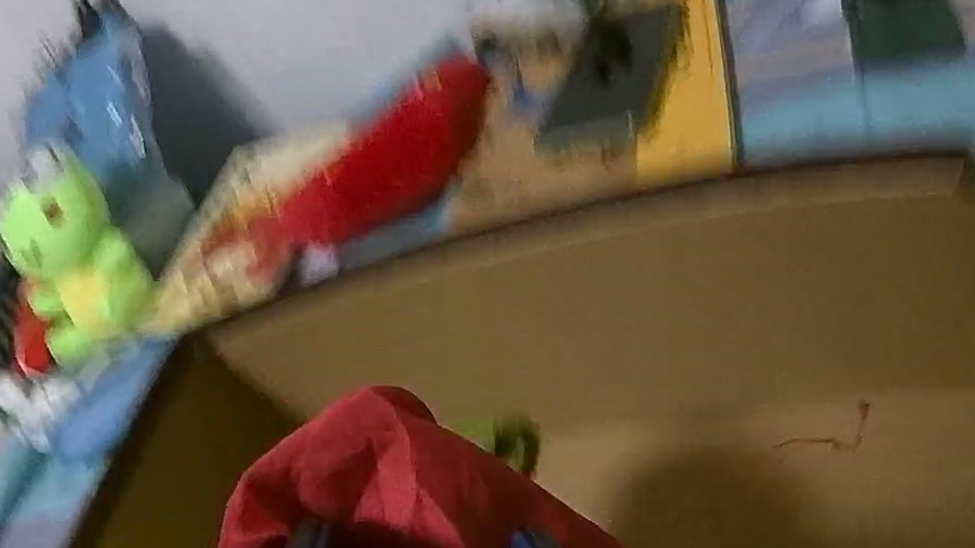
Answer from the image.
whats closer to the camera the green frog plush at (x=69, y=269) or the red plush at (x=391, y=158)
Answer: red plush
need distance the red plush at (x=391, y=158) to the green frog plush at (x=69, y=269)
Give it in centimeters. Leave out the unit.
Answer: 31.3
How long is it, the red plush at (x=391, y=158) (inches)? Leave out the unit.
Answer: 7.4
